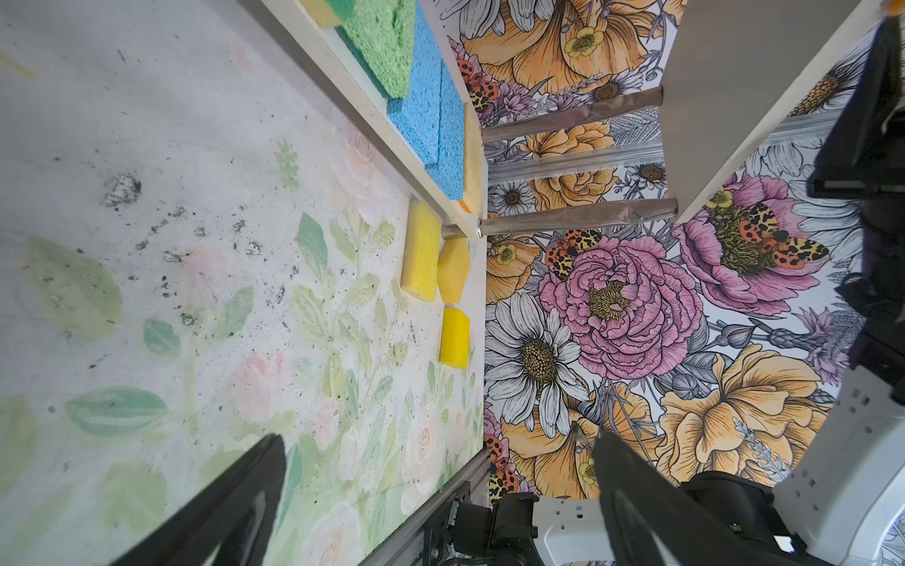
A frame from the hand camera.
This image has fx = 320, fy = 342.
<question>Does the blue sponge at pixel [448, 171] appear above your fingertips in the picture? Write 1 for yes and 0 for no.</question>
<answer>1.</answer>
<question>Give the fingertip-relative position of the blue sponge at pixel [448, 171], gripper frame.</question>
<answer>That's 0.01m to the right, 0.03m up and 0.29m forward.</answer>
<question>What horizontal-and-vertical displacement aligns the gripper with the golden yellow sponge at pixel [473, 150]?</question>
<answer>Move 0.05m to the right and 0.03m up to align with the golden yellow sponge at pixel [473, 150].</answer>
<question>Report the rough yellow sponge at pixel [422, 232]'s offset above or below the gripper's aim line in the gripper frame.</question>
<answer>The up/down move of the end effector in its own frame that lines it up with the rough yellow sponge at pixel [422, 232] is 0.06m down.</answer>
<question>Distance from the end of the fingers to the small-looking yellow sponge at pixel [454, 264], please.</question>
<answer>0.44m away.</answer>
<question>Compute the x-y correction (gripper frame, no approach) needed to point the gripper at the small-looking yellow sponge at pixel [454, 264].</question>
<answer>Aligning the claw with the small-looking yellow sponge at pixel [454, 264] in the gripper's frame takes 0.03m to the right and 0.14m down.</answer>
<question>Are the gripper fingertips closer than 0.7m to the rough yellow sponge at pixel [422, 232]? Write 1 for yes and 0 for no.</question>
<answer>1</answer>
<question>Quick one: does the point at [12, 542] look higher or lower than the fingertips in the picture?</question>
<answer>In the picture, the point at [12, 542] appears lower than the fingertips.</answer>
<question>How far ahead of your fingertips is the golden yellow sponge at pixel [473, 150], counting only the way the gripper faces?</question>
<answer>Around 0.38m forward.</answer>
